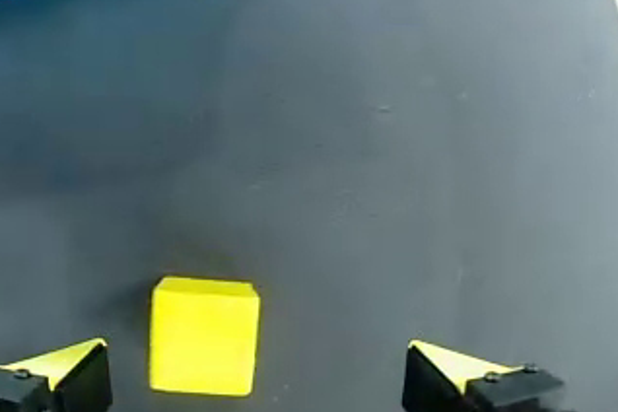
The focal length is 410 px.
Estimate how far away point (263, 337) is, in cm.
14.1
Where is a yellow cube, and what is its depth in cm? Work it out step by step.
Pixel: (205, 337)
Edge pixels: (150, 334), (257, 340)
Apparent size = √((257 - 150)² + (340 - 334)²) = 107 px
Physical size ≈ 3.0 cm
Distance from the camera = focal length × physical size / apparent size = 410 × 3.0 / 107 = 11.5 cm
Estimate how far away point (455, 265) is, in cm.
15.1
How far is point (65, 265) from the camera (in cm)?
13.6
